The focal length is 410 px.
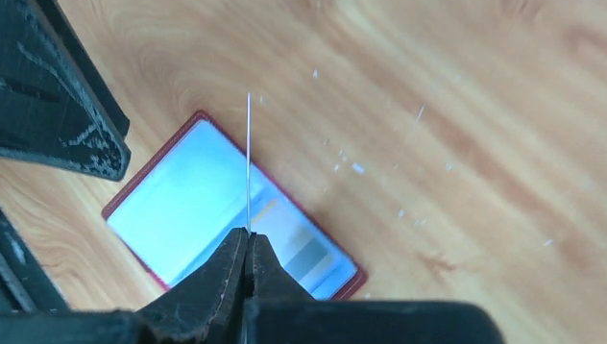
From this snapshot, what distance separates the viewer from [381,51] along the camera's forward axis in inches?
10.98

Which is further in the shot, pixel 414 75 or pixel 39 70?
pixel 414 75

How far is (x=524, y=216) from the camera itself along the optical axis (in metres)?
0.25

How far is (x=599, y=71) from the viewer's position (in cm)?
26.1

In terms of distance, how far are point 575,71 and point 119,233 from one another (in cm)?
30.1

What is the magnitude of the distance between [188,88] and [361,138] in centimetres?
12.6

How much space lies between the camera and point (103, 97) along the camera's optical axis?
187 millimetres

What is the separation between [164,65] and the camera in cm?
29.6

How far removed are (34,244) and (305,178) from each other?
206 millimetres

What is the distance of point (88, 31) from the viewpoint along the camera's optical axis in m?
0.31

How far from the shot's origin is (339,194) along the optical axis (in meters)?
0.27

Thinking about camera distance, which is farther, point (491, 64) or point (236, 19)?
point (236, 19)

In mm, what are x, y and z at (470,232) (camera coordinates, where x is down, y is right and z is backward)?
(36, 98, -252)

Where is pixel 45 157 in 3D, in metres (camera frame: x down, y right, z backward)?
(-0.005, -0.090, -0.135)

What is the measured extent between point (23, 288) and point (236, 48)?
0.774 feet

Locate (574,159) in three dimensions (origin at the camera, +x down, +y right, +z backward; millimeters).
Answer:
(-7, 157, -254)

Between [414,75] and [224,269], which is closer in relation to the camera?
[224,269]

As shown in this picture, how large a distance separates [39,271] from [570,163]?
357mm

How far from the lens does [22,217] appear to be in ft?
0.94

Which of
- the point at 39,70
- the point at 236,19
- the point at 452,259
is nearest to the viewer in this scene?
the point at 39,70

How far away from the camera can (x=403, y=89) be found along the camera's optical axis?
272 millimetres

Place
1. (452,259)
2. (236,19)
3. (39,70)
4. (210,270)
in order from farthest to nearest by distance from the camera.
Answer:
(236,19) → (452,259) → (39,70) → (210,270)

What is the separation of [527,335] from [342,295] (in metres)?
0.10
